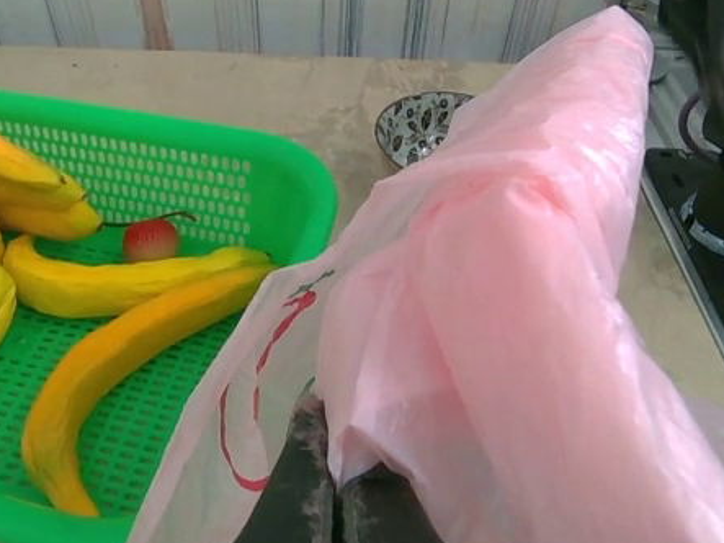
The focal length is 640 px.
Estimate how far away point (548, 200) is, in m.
0.082
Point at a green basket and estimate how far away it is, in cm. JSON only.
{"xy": [257, 190], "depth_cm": 42.6}
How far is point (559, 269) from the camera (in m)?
0.076
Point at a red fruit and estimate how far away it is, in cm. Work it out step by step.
Location: (152, 239)
Edge pixels: (155, 218), (165, 258)
Span in the image = √((165 − 155)² + (258 − 218)²) = 41 px
Physical span ≈ 3.0 cm
Depth = focal length × physical span ÷ span in the image = 640 × 3.0 ÷ 41 = 46.8 cm
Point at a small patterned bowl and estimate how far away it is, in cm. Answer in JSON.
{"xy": [414, 123], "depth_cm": 53.3}
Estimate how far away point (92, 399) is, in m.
0.357
